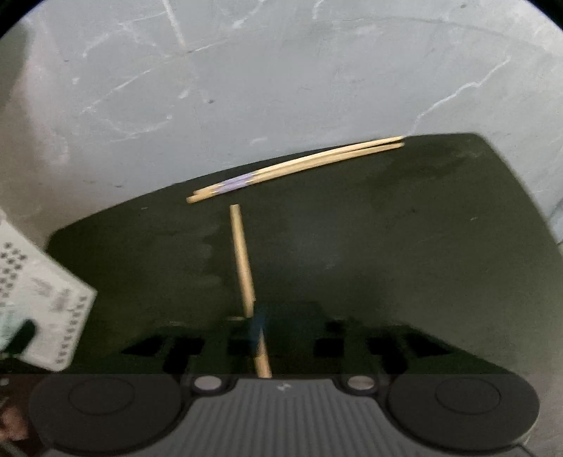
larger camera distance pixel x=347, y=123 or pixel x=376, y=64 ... pixel x=347, y=123
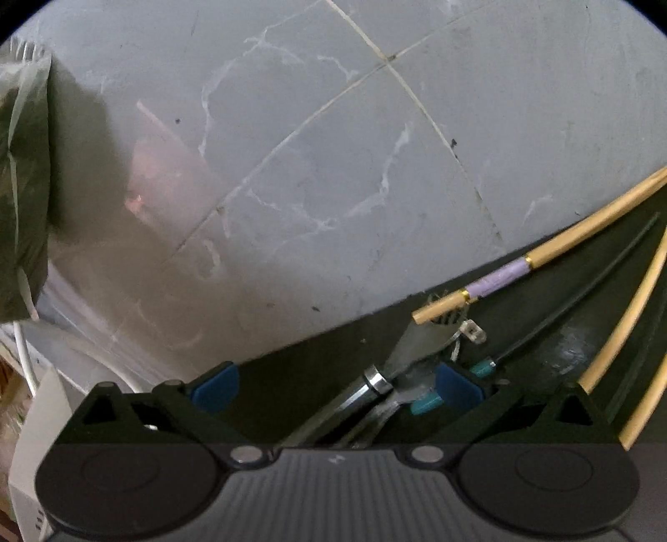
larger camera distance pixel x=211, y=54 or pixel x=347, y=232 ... pixel x=347, y=232
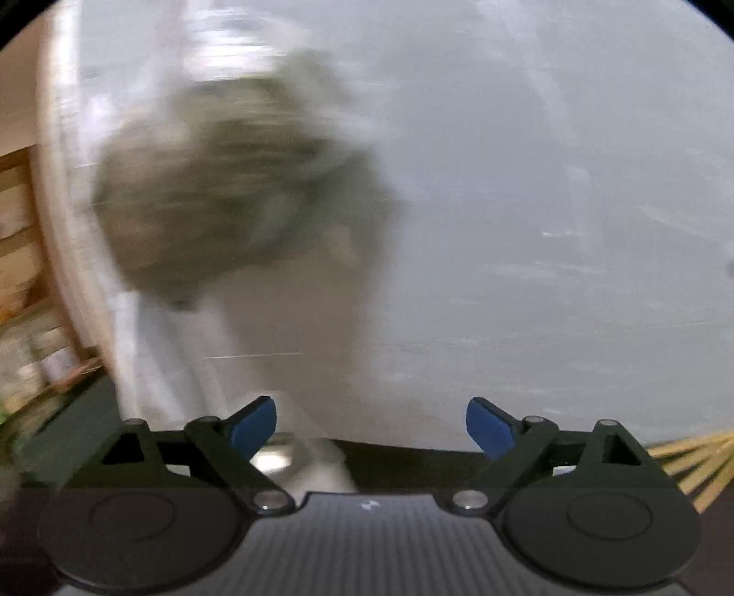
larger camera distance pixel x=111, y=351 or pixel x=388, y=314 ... pixel x=111, y=351
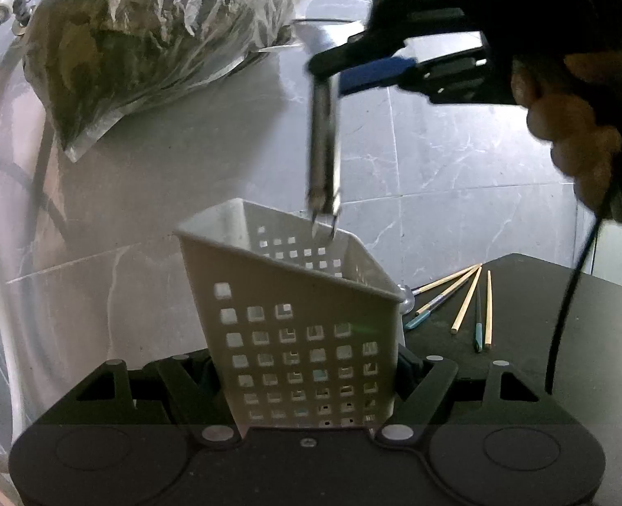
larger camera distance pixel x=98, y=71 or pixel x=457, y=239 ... pixel x=457, y=239
